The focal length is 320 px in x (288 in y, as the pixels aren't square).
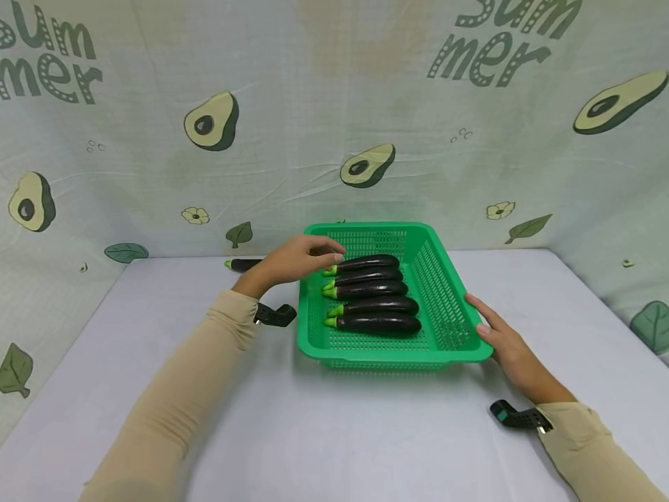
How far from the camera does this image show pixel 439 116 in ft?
1.708

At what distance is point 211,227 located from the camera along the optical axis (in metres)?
0.678

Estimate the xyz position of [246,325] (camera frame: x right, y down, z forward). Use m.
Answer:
(-0.114, 0.107, 0.402)

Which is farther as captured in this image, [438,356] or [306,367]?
[306,367]

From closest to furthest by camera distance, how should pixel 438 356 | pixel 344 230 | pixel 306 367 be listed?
pixel 438 356, pixel 306 367, pixel 344 230

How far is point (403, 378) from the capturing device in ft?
1.693

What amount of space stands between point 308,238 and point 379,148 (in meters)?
0.221

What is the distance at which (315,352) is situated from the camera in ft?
1.463

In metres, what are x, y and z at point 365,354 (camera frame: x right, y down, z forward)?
(0.041, 0.156, 0.438)

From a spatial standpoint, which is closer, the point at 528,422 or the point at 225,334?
the point at 225,334

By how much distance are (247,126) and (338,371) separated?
46.1cm

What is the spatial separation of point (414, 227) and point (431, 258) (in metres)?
0.084

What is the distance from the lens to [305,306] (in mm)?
505

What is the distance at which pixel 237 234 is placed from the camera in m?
0.698

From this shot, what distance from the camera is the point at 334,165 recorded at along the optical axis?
0.576m

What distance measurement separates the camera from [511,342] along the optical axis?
18.04 inches

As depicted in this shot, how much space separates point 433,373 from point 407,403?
7.2 cm

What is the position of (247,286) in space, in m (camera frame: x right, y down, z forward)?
(-0.118, 0.053, 0.421)

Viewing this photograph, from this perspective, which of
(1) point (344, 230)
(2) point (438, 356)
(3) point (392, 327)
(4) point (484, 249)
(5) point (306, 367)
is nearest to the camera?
(2) point (438, 356)

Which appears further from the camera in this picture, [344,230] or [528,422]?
[344,230]

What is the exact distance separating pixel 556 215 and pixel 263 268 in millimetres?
627

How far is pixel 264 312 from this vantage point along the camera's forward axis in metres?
0.428

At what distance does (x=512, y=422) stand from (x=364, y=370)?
201 mm
